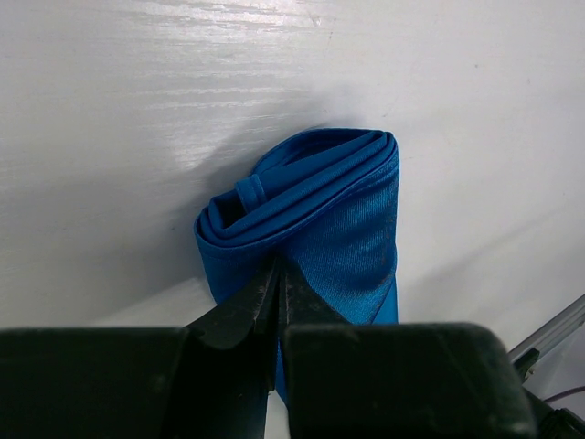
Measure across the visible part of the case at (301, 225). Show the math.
Real span ≈ 8.4 cm
Edges: (195, 224), (395, 226)
Span in pixels = √((395 − 195)² + (226 − 224)²) = 200 px
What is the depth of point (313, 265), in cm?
14.5
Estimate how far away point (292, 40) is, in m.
0.126
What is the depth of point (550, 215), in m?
0.347
